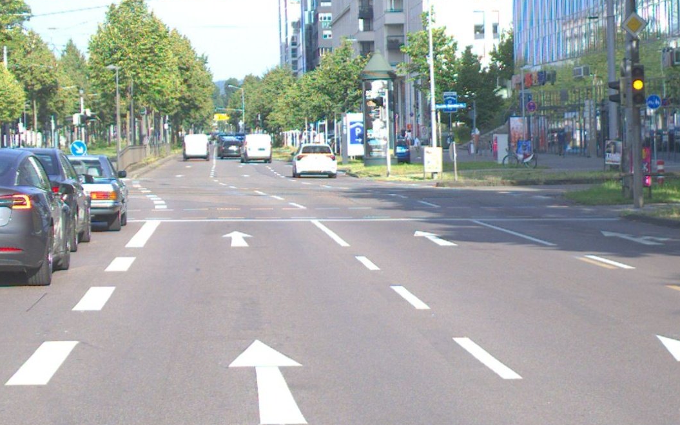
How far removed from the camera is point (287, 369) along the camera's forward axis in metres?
15.4

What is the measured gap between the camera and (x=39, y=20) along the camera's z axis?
4883cm

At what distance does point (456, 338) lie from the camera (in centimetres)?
1799

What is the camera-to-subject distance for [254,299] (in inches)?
902

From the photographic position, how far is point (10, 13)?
48201 mm

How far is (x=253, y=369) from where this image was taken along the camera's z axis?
15651 mm

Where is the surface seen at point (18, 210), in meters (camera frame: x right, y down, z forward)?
(-3.23, -0.02, 22.24)

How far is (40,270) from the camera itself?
22347mm

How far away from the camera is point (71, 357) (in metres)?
16.5

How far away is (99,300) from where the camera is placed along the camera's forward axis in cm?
2286

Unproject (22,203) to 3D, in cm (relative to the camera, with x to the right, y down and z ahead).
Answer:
(-319, -9, 2221)
